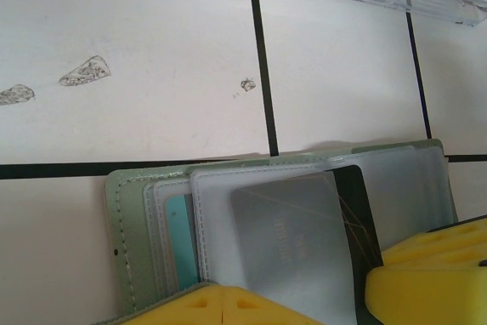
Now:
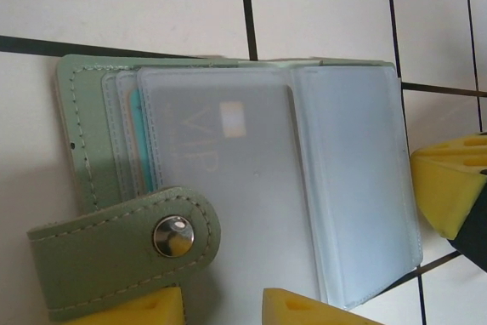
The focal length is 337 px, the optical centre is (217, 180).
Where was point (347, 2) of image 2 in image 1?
[369, 83]
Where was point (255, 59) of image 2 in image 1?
[276, 152]
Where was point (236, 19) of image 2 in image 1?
[256, 116]
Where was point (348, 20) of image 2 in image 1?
[372, 101]
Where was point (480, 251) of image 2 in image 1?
out of view
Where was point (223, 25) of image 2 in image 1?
[243, 124]
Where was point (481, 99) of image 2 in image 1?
out of view
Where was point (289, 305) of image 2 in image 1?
on the gripper
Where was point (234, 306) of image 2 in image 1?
out of view
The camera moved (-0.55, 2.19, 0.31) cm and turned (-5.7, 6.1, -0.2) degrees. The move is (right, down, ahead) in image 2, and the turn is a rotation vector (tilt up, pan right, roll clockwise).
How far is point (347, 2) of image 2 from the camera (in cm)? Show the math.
Same point in image 1: (369, 83)
Lens distortion: small
Corrected for the turn = (369, 83) rotated by (5.7, -6.1, 0.2) degrees = (332, 51)
Shift in y = 51 − 2 = 49 px
Pixels from centre = 51 − 180 = -129 px
Depth = (focal length × move down − pixels from centre × move ahead) / shift = (337 × 2.19 − (-129) × 0.31) / 49 = (738.03 − (-39.99)) / 49 = 778.02 / 49 = 15.9 cm
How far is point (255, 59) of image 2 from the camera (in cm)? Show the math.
Same point in image 1: (276, 152)
Lens distortion: small
Corrected for the turn = (276, 152) rotated by (5.7, -6.1, 0.2) degrees = (240, 119)
Shift in y = 119 − 59 = 60 px
Pixels from centre = 119 − 180 = -61 px
Depth = (focal length × move down − pixels from centre × move ahead) / shift = (337 × 2.19 − (-61) × 0.31) / 60 = (738.03 − (-18.91)) / 60 = 756.94 / 60 = 12.6 cm
